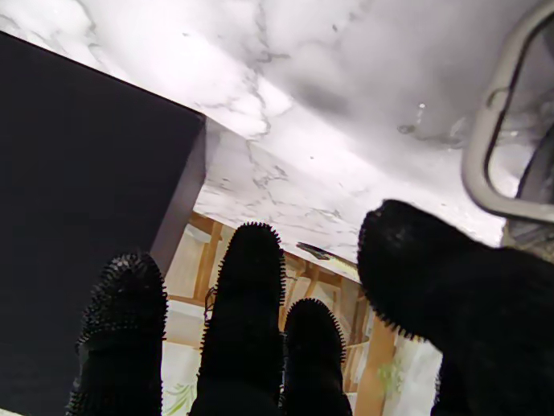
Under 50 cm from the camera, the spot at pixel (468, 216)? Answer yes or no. yes
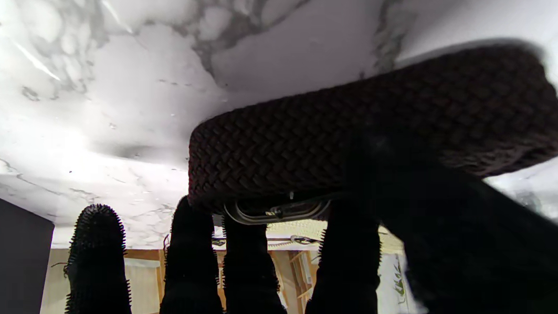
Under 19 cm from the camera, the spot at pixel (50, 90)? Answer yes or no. yes
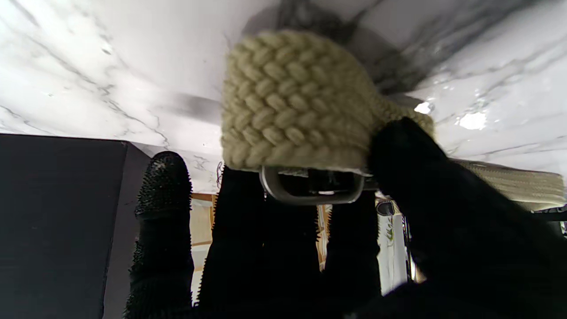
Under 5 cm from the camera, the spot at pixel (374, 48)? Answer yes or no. no
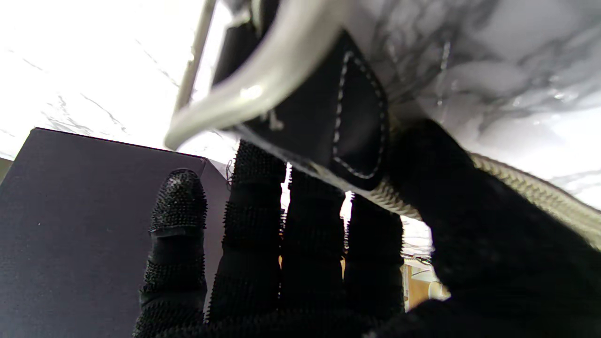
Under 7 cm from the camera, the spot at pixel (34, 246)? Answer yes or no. no
